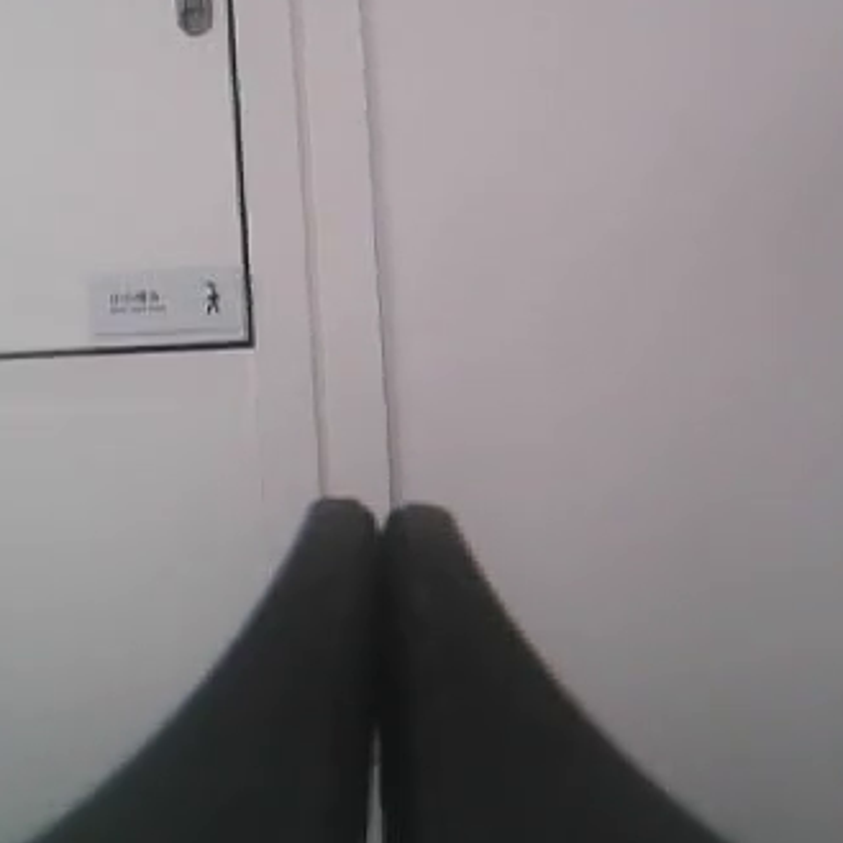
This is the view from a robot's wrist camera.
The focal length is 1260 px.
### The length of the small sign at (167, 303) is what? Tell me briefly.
Around 152 mm, longest side.

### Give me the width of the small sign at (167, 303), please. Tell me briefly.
63 mm, roughly.

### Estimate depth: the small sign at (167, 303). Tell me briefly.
Approximately 1191 mm.

